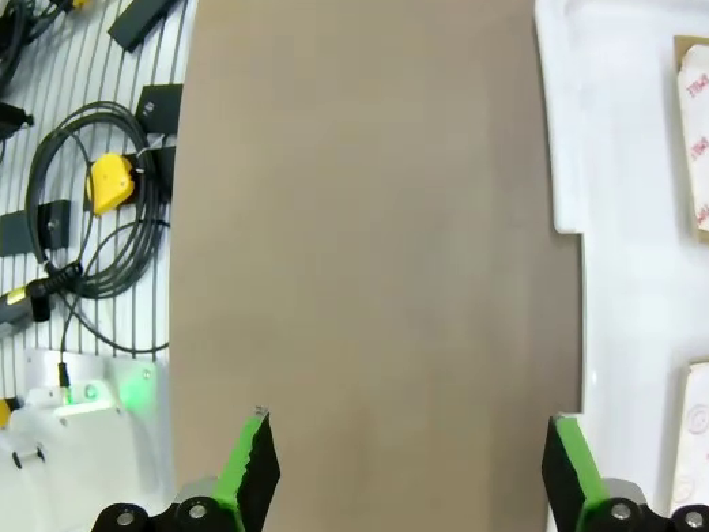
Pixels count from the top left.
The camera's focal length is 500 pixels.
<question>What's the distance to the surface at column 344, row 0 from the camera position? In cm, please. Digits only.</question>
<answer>28.6</answer>
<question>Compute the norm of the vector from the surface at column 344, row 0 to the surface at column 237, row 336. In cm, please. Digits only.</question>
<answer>22.1</answer>
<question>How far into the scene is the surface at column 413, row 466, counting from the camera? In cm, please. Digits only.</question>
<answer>25.5</answer>
